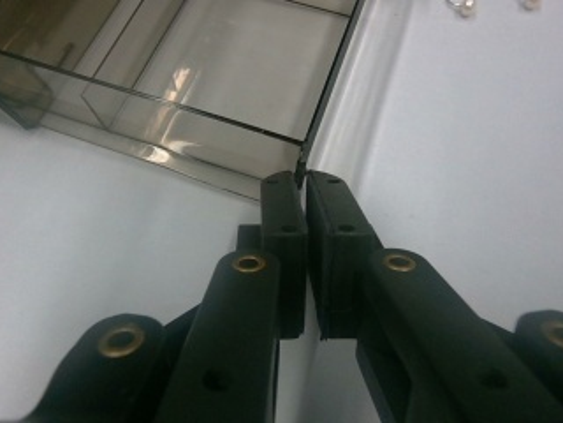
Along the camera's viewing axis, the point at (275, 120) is 12.4 centimetres out.
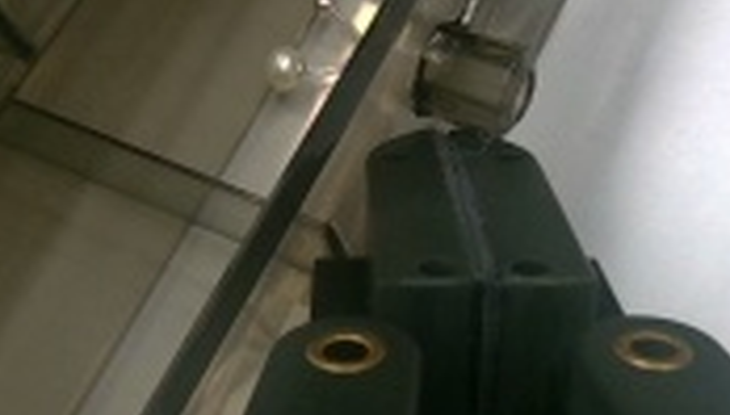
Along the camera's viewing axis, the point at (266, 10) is 13.2 centimetres out.
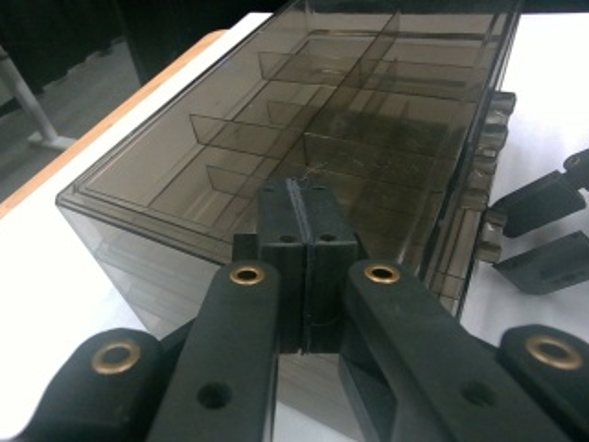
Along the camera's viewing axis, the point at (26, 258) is 27.0 centimetres out.
